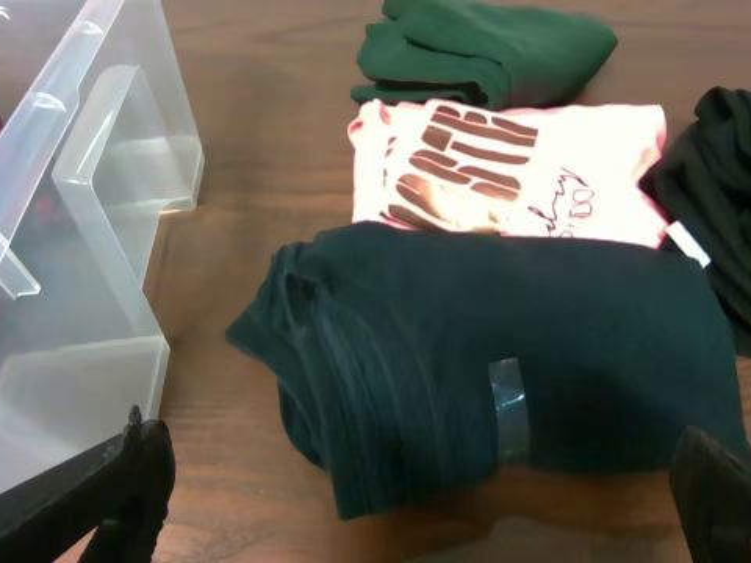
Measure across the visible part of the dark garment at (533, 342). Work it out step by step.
Real span ≈ 18.6 cm
Opposite edges: (279, 382), (719, 313)
Span in pixels = √((719 − 279)² + (382 − 313)²) = 445 px
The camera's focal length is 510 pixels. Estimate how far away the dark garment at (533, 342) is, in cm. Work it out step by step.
Depth = focal length × real span ÷ span in pixels = 510 × 18.6 ÷ 445 = 21.3 cm
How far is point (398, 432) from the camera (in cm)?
19.3
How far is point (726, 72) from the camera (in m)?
0.41
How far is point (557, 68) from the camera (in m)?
0.34
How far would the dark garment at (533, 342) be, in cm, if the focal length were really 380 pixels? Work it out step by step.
Depth = focal length × real span ÷ span in pixels = 380 × 18.6 ÷ 445 = 15.9 cm
